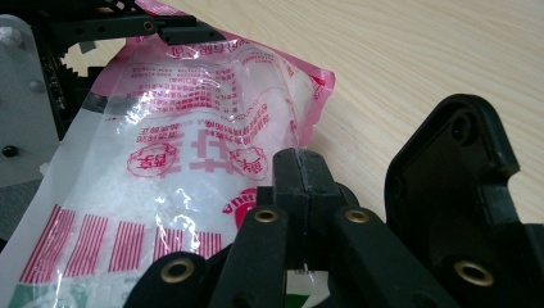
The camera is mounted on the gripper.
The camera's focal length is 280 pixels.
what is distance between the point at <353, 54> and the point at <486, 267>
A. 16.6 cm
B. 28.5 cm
B
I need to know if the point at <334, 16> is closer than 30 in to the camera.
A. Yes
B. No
A
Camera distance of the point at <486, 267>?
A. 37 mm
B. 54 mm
B
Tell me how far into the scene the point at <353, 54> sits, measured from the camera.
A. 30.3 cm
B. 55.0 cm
A
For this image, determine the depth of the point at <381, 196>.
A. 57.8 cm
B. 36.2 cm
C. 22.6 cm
C
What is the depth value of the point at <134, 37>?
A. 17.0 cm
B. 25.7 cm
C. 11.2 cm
A
